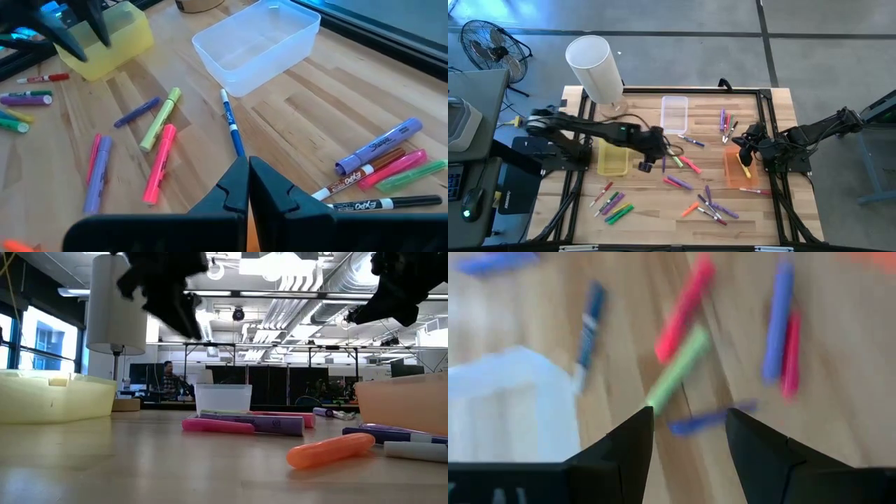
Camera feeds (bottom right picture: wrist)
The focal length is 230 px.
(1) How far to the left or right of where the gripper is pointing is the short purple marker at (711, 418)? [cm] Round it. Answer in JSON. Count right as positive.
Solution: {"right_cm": 3}
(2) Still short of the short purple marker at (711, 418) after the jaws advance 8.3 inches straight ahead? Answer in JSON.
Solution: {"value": false}
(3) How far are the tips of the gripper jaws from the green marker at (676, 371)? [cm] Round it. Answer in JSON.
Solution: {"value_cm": 12}
